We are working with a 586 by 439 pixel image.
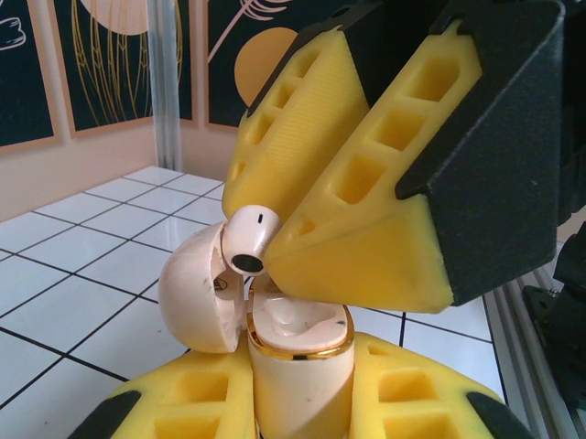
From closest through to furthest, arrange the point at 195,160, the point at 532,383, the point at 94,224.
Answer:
the point at 532,383 < the point at 94,224 < the point at 195,160

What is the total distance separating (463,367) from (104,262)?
452 millimetres

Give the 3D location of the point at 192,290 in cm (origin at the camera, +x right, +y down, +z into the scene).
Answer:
(-1.8, 1.2, 6.5)

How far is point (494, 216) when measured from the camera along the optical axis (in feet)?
0.228

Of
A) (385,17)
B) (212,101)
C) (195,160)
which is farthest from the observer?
(195,160)

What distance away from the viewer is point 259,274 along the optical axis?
0.091 meters

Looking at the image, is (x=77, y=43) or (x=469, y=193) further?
(x=77, y=43)

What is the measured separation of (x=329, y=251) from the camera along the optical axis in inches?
2.81

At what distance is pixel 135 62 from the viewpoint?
736 millimetres

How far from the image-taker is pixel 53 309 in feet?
1.288

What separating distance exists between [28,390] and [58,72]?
1.656ft

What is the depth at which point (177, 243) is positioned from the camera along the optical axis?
543mm

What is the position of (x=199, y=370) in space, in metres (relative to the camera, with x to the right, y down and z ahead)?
(-0.018, 0.029, 0.069)

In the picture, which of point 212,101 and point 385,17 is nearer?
point 385,17

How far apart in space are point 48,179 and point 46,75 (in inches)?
6.59

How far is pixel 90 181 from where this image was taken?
27.27 inches

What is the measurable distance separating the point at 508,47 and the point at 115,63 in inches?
30.78

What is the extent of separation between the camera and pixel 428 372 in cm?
6.8

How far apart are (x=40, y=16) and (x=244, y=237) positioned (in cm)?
66.8

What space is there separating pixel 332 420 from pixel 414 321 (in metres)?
0.394

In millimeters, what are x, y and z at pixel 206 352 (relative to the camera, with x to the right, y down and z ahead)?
(-17, 26, 72)

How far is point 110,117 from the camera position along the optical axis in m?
0.706

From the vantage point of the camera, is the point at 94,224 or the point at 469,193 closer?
the point at 469,193
